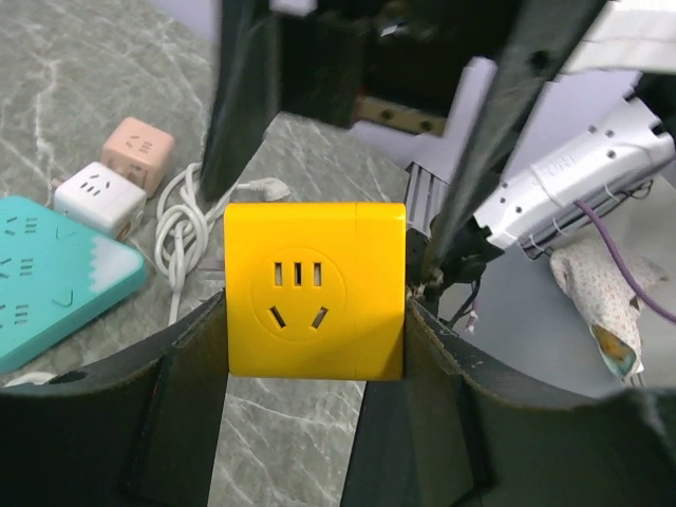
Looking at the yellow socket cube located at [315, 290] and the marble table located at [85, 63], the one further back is the marble table.
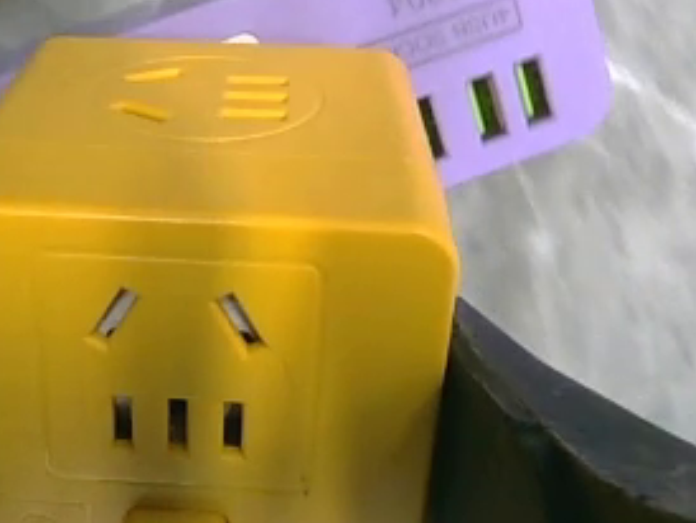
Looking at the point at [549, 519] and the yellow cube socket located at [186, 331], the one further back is the yellow cube socket located at [186, 331].
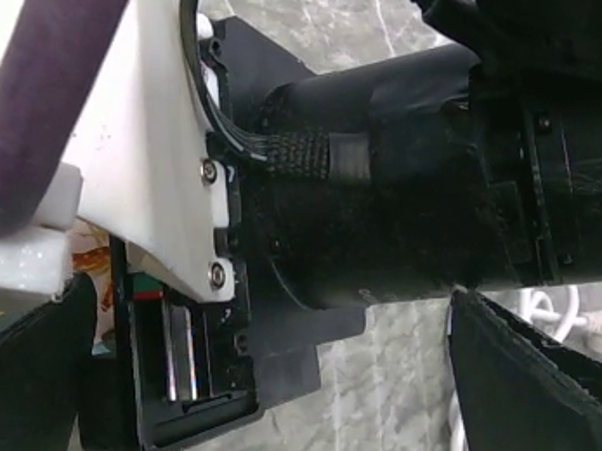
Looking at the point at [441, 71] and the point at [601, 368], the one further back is the point at [441, 71].
